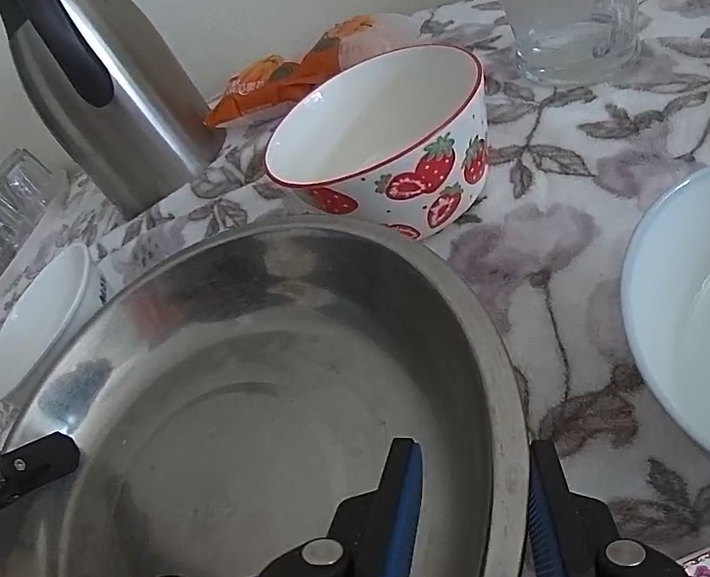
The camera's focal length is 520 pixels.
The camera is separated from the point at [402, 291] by 0.17 m.
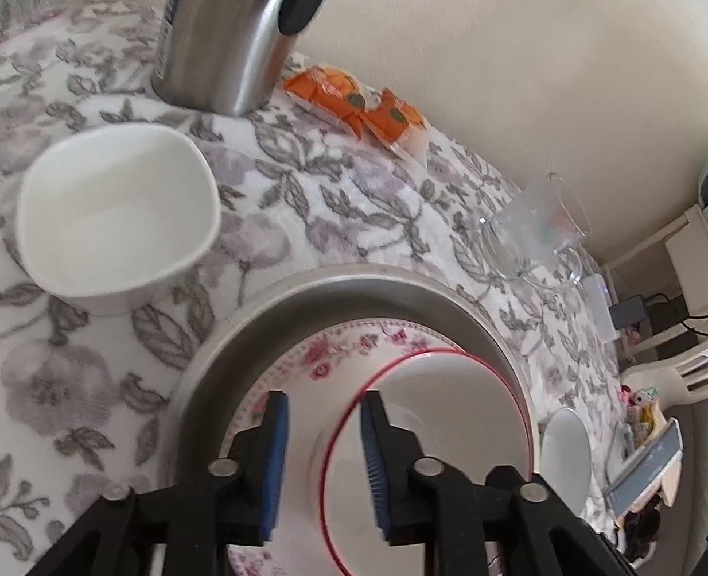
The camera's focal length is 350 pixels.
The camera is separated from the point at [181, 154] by 0.18 m.
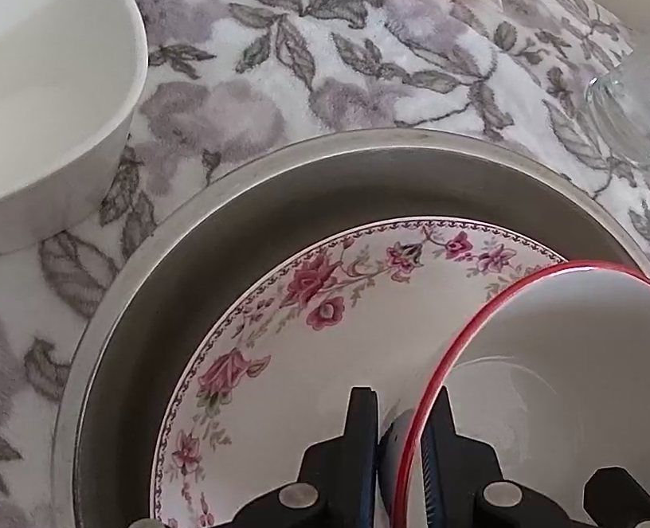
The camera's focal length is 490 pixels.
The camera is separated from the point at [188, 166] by 0.20 m.
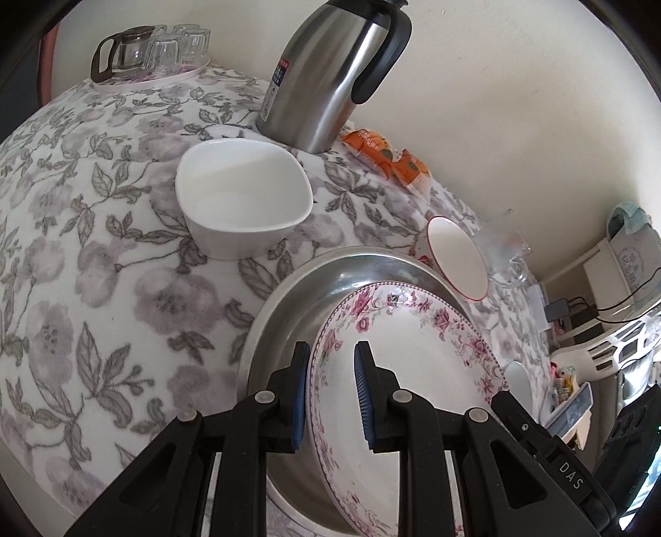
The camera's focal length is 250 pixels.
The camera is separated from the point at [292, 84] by 0.24 m.
